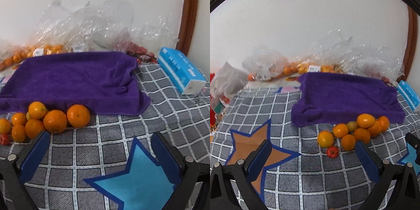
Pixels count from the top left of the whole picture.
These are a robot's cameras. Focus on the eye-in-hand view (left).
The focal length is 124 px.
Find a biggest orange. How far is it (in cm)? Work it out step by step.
Pixel: (78, 115)
Edges: (66, 116), (90, 116)
Size in pixels = 90 - 66 = 24 px
Physical size ≈ 4.2 cm
Distance = focal length × physical size / size in pixels = 124 × 4.2 / 24 = 21.7 cm
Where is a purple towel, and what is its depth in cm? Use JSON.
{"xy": [74, 81], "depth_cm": 30.9}
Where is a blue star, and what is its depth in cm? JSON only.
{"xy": [138, 181], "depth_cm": 14.5}
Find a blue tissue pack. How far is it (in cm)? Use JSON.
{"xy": [181, 70], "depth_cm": 26.1}
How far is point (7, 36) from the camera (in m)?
0.41
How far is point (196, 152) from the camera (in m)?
0.16
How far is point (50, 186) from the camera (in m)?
0.14
